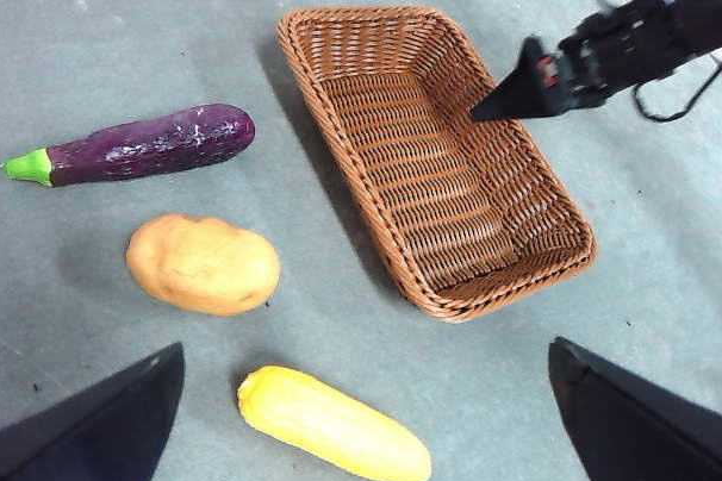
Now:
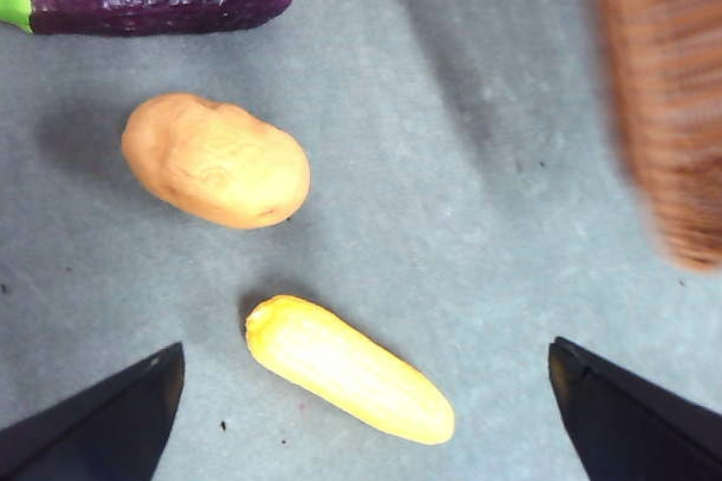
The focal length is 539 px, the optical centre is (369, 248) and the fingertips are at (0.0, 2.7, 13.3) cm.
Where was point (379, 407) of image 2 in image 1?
[361, 454]
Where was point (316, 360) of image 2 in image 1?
[299, 414]
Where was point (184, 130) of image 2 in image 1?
[175, 240]
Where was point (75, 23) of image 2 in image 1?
[84, 174]
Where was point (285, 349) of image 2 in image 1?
[271, 408]
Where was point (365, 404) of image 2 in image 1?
[348, 452]
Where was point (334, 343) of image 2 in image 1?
[314, 399]
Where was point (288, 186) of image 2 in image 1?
[262, 273]
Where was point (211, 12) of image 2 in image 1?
[191, 153]
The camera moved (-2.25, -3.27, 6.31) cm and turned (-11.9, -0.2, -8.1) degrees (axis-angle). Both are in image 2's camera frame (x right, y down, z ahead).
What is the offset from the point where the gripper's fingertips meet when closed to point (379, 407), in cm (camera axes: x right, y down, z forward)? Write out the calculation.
Match in image 1: (361, 454)
Lens distortion: small
Without the rotation = (361, 454) rotated by (11.9, 0.2, 8.1) degrees = (344, 331)
Shift in y = 331 - 407 = -76 px
Pixels from centre = 331 - 248 = 83 px
Depth = (focal length * move down - pixels from centre * move ahead) / shift = (539 * (-3.27) - 83 * 6.31) / (-76) = (-1762.53 - 523.73) / (-76) = -2286.26 / (-76) = 30.1 cm
Right of the camera = (x - centre x) * depth / focal length = (379 - 369) * 30.1 / 539 = 0.6 cm
Down from the camera = (y - centre y) * depth / focal length = (407 - 248) * 30.1 / 539 = 8.9 cm
From the fingertips = (right, down, depth) - fingertips = (0.6, 8.9, 30.1) - (0.0, 2.7, 13.3) = (0.6, 6.2, 16.8) cm
Between the fingers? no
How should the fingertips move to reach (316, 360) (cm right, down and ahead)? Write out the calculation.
Match in image 1: (299, 414)
Lens distortion: small
Without the rotation = (299, 414) rotated by (11.9, 0.2, 8.1) degrees = (289, 287)
Shift in y = 287 - 360 = -73 px
Pixels from centre = 287 - 248 = 39 px
Depth = (focal length * move down - pixels from centre * move ahead) / shift = (539 * (-3.27) - 39 * 6.31) / (-73) = (-1762.53 - 246.09) / (-73) = -2008.62 / (-73) = 27.5 cm
Right of the camera = (x - centre x) * depth / focal length = (316 - 369) * 27.5 / 539 = -2.7 cm
Down from the camera = (y - centre y) * depth / focal length = (360 - 248) * 27.5 / 539 = 5.7 cm
From the fingertips = (right, down, depth) - fingertips = (-2.7, 5.7, 27.5) - (0.0, 2.7, 13.3) = (-2.7, 3.0, 14.2) cm
Between the fingers? no
